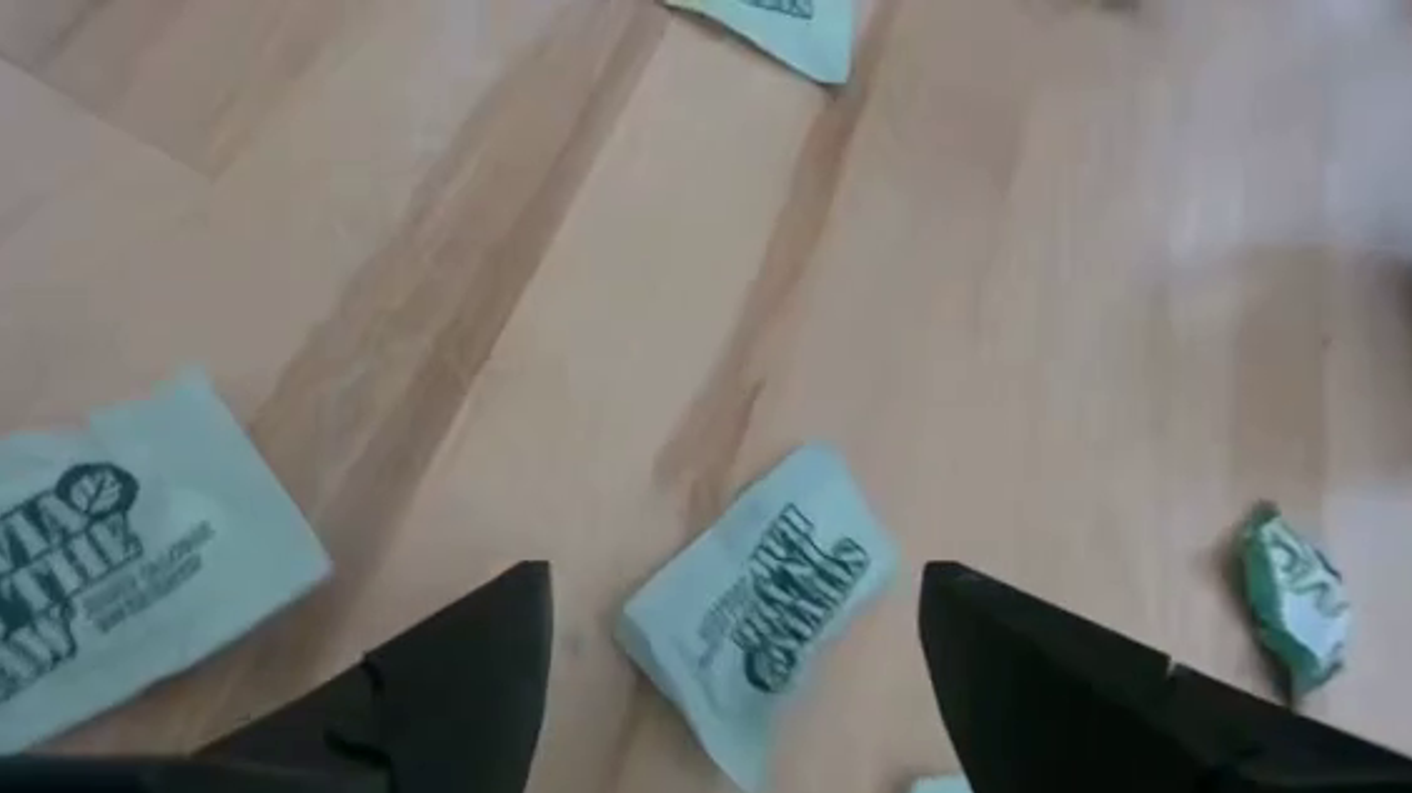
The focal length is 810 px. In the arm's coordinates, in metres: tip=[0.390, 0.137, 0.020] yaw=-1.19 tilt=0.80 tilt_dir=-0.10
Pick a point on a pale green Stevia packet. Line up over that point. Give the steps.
Pale green Stevia packet: pixel (759, 591)
Where the gripper would land: (653, 611)
Gap right in the picture ~ 0.020 m
Gap up in the picture ~ 0.005 m
Picture right, in the arm's axes = (cos(yaw), sin(yaw)) = (cos(-1.19), sin(-1.19)) = (0.372, -0.928)
Picture up, in the arm's axes = (-sin(yaw), cos(yaw)) = (0.928, 0.372)
Move = gap right * picture right + gap up * picture up = 0.020 * (0.372, -0.928) + 0.005 * (0.928, 0.372) = (0.012, -0.017) m
Goal = tip + move = (0.390, 0.137) + (0.012, -0.017) = (0.402, 0.120) m
Length of the move = sqrt(0.012**2 + (-0.017)**2) = 0.021 m
Already lined up (within 0.02 m)? 0.021 >= 0.02, so no
